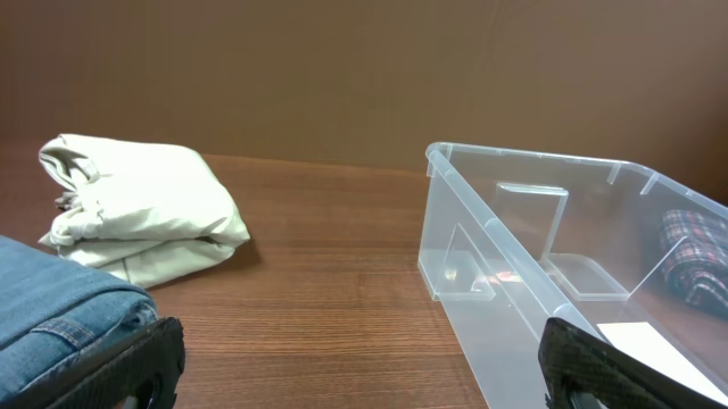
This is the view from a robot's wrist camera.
Query: Estimate how far from the lens pixel [490, 48] is.
Result: 55.8 cm
Query: Find the depth of pixel [469, 384].
Result: 29.3 cm
Query: Between pixel [469, 384] and pixel [266, 140], how far is it?
Result: 45.6 cm
Query: Does pixel [321, 255] fall at a range of less than 22 cm from the camera? Return a boolean.
Result: false
Query: Is pixel [266, 140] nearer the camera than pixel [619, 390], or is it the reverse?
Result: pixel [619, 390]
Query: Give me the depth of pixel [672, 225].
Result: 36.8 cm
Query: depth from camera for pixel [347, 284]
Result: 37.2 cm
